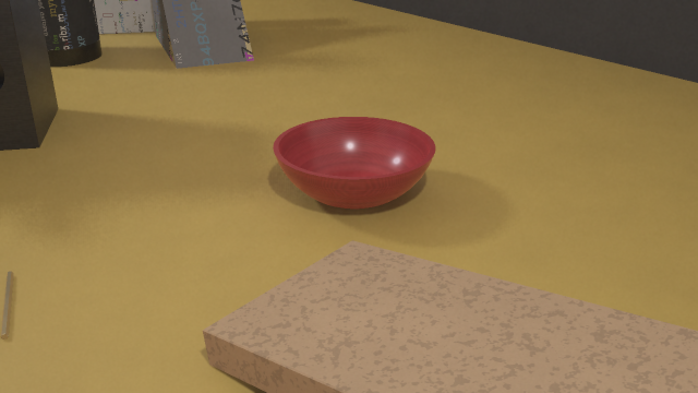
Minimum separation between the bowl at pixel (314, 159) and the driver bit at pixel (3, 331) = 14 cm
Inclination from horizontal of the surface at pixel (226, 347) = 89°
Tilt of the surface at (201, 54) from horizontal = 50°
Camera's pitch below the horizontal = 27°
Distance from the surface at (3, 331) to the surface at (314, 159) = 20 cm
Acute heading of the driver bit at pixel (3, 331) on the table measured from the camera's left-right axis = 70°
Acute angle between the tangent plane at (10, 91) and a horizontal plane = 90°
